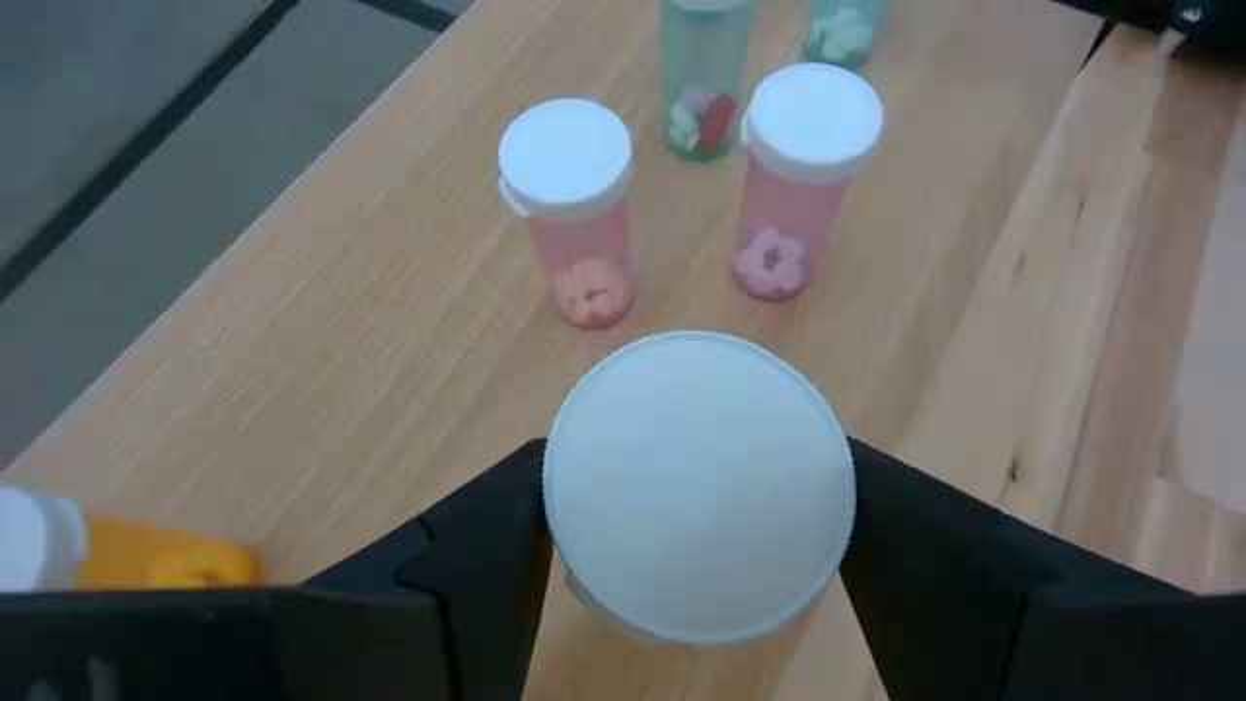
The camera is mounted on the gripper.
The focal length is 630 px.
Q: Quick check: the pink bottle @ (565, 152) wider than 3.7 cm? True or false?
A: false
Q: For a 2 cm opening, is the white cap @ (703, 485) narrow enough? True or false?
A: false
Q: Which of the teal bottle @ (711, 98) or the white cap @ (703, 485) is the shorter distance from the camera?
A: The closer one is the white cap.
